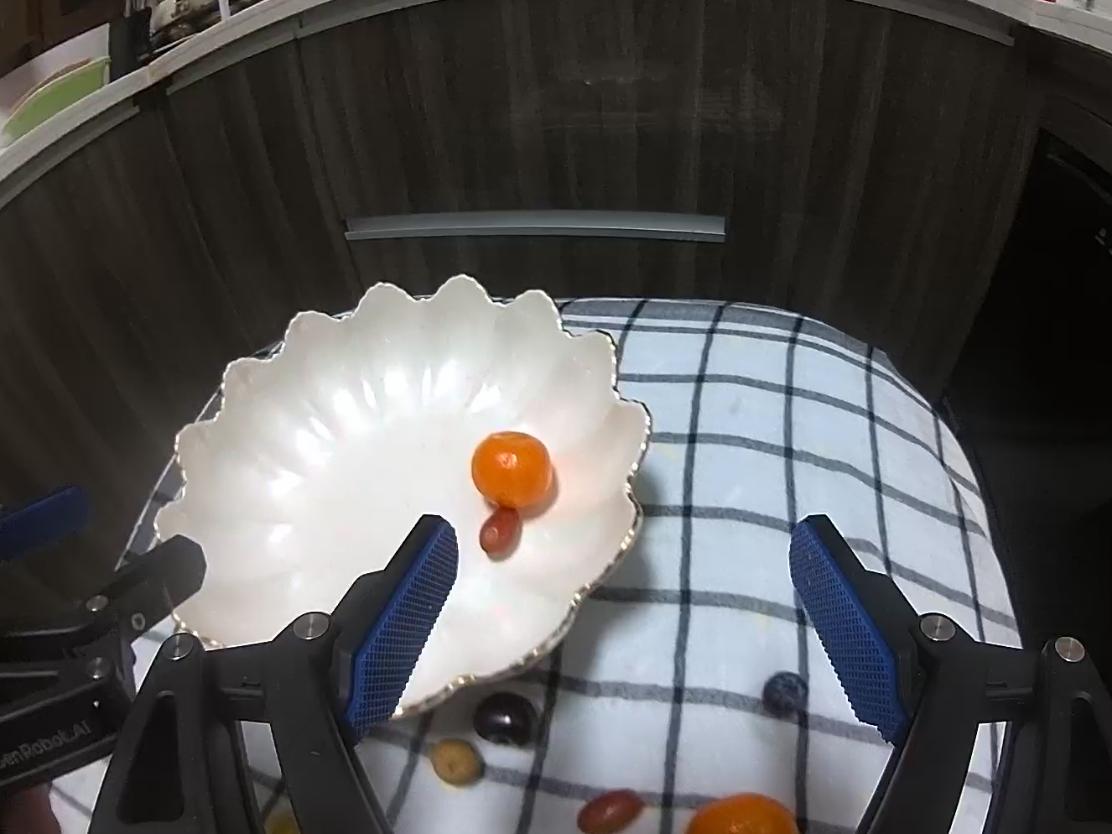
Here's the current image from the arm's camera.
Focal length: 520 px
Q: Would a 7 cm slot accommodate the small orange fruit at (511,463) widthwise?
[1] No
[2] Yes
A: 2
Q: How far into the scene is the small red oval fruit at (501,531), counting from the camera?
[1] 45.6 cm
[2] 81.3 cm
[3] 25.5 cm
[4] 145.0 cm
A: 3
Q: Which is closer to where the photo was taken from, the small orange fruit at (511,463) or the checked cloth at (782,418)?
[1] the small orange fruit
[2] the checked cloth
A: 1
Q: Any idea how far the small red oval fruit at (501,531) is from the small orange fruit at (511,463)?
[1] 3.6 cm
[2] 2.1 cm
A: 1
